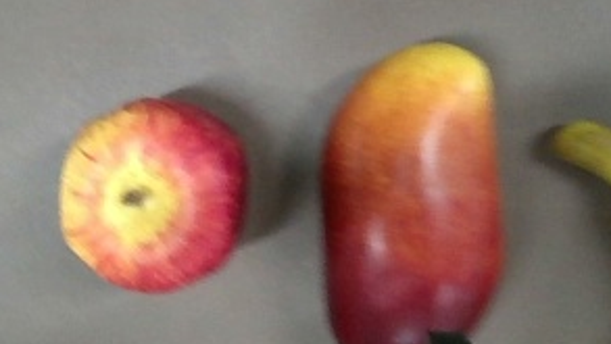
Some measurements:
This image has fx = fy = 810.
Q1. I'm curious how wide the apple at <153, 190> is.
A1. Roughly 6.5 cm.

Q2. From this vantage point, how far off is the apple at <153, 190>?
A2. Roughly 27.9 cm.

